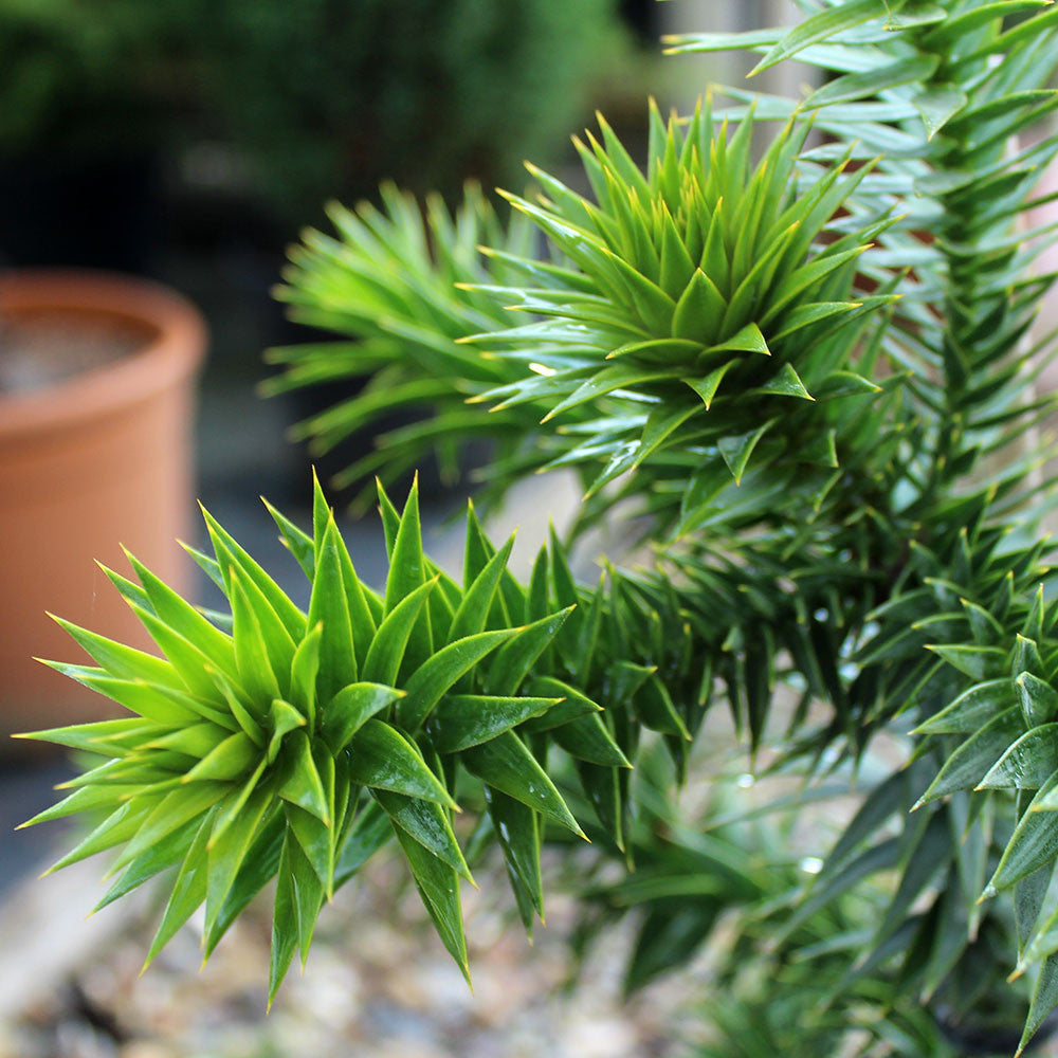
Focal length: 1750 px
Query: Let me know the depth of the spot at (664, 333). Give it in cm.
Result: 47.4
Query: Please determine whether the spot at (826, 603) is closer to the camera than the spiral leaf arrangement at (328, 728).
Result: nope
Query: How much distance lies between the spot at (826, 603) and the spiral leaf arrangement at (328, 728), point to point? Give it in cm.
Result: 19.1
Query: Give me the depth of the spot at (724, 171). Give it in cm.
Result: 46.4
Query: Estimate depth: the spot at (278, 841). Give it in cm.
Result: 44.3
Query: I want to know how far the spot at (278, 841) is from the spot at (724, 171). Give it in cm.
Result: 21.0
